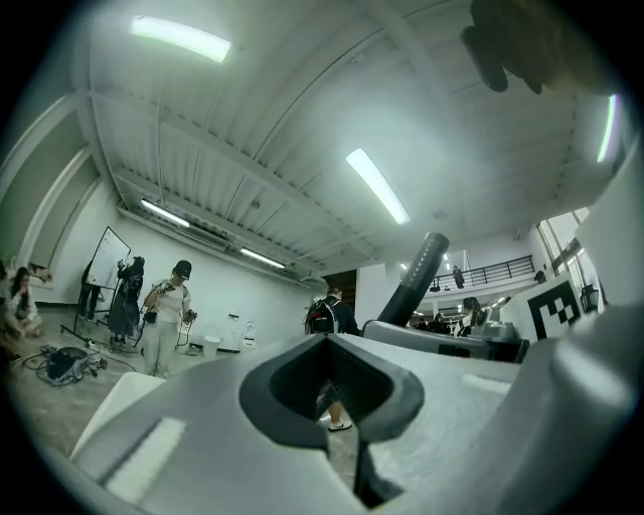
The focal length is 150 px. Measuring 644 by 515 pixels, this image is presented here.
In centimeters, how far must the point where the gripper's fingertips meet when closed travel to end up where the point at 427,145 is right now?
186.7

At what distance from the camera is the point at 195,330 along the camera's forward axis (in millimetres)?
2830

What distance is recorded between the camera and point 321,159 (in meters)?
1.52

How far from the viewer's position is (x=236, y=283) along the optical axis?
153.24 inches

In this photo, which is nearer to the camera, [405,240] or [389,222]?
[389,222]

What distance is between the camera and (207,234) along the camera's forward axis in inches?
118.03

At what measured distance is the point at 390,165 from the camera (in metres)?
1.46

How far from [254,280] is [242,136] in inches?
149.54

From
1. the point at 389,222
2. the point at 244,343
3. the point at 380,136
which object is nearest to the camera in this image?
the point at 380,136

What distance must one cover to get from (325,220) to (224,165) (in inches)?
63.89

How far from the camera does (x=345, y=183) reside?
1794 mm

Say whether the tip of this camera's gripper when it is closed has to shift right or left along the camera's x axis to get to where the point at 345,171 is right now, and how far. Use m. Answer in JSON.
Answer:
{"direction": "right", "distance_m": 0.241}

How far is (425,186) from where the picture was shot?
62.82 inches

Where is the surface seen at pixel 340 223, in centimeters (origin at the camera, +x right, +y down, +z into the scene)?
(27.1, -54.8, 249.1)

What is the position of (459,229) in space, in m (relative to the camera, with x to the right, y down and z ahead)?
(2.388, -0.472, 2.140)

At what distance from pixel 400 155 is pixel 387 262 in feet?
6.83

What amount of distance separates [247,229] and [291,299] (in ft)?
9.49

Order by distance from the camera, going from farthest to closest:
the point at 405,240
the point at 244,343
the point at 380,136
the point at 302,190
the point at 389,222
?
the point at 244,343
the point at 405,240
the point at 389,222
the point at 302,190
the point at 380,136

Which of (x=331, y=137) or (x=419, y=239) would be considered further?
(x=419, y=239)

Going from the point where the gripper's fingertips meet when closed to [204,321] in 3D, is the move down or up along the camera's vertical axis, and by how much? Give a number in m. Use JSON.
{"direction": "down", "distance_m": 1.585}

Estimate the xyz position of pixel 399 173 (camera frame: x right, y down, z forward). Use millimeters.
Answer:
(877, -966, 1526)

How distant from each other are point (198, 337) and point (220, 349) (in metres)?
0.66

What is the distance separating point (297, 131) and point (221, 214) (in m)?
2.27

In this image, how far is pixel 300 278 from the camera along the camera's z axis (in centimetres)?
487.2

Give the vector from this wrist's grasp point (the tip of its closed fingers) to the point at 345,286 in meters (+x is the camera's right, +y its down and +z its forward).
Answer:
(0.602, 0.805, 4.169)

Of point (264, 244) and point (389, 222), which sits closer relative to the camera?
point (389, 222)

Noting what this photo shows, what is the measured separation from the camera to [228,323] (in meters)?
3.47
